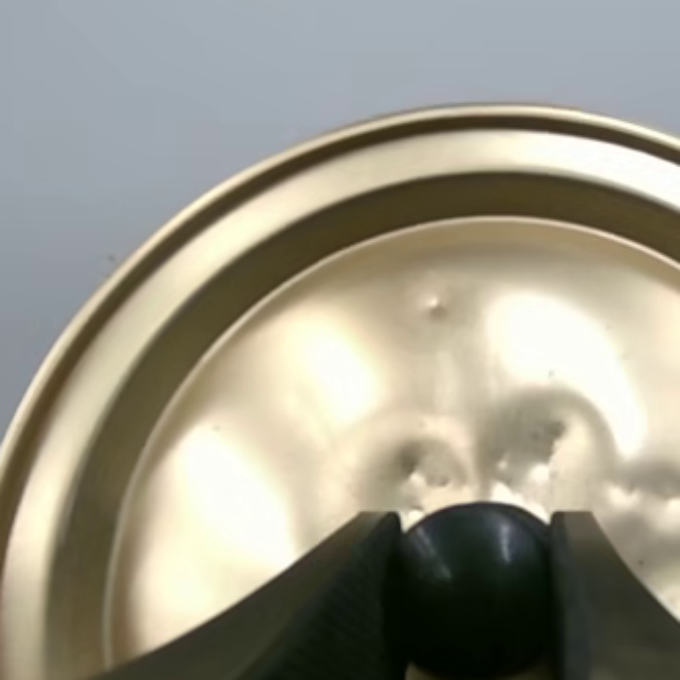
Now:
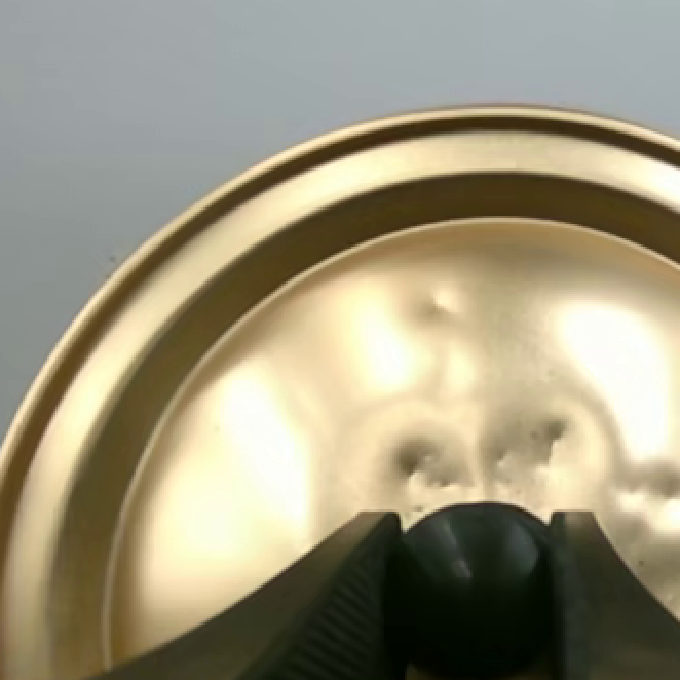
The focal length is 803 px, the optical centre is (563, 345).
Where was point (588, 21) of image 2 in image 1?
[519, 0]
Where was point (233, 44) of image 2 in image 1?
[172, 97]
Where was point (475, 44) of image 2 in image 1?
[410, 47]
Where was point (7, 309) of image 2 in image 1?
[14, 398]
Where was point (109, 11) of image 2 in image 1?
[46, 90]
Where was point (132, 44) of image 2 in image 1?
[75, 118]
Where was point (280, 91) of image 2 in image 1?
[228, 134]
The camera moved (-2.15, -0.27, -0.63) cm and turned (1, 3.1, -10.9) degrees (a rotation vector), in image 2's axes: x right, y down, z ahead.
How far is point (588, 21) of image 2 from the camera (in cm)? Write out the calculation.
Same point in image 1: (519, 0)
Lens distortion: small
With the camera's turn undone = (519, 0) rotated by (-1, -3.1, 10.9) degrees = (541, 9)
Shift in x = 541 - 588 = -47 px
Pixels from centre = 541 - 563 = -22 px
Depth = (focal length × move right - pixels from centre × move ahead) / shift = (803 × (-2.15) - (-22) × (-0.63)) / (-47) = (-1726.45 - 13.86) / (-47) = -1740.31 / (-47) = 37.0 cm
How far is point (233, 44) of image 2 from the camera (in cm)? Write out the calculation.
Same point in image 1: (172, 97)
Lens distortion: small
With the camera's turn undone = (172, 97) rotated by (-1, -3.1, 10.9) degrees = (174, 31)
Shift in x = 174 - 233 = -59 px
Pixels from centre = 174 - 563 = -389 px
Depth = (focal length × move right - pixels from centre × move ahead) / shift = (803 × (-2.15) - (-389) × (-0.63)) / (-59) = (-1726.45 - 245.07) / (-59) = -1971.52 / (-59) = 33.4 cm
